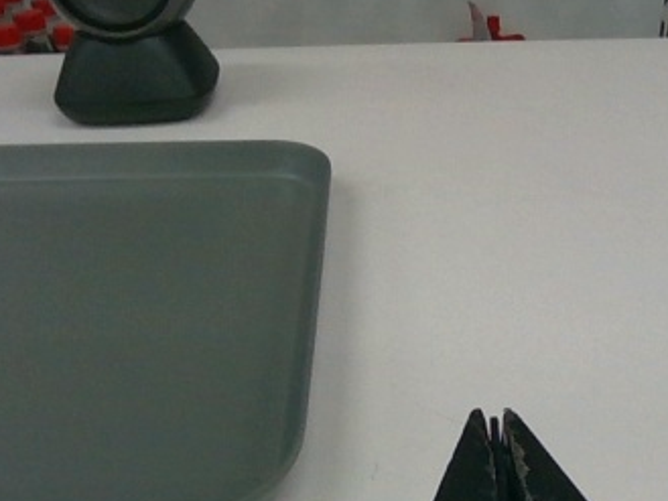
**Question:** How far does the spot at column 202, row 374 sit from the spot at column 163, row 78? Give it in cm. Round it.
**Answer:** 27 centimeters

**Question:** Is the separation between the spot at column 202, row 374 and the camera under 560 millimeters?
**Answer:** yep

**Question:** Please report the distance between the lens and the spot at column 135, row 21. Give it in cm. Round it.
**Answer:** 51 centimeters

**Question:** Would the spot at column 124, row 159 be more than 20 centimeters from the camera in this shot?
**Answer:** yep

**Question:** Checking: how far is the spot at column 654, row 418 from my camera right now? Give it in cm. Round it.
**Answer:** 26 centimeters

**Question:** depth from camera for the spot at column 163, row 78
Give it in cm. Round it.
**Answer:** 52 centimeters

